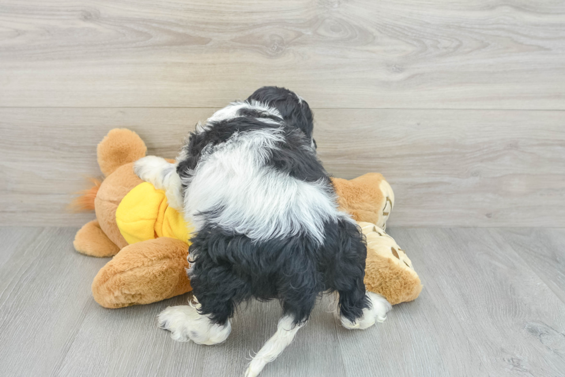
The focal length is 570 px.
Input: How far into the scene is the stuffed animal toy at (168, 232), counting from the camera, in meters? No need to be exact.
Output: 0.62 meters
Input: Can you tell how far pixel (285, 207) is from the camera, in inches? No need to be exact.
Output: 20 inches
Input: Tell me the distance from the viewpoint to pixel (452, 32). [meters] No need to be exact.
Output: 0.67 meters
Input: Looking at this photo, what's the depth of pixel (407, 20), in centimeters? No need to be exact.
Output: 66 centimeters
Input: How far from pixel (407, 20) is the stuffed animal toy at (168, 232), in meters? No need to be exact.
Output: 0.37 meters
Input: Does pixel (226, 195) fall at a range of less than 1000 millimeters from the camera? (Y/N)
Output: Y
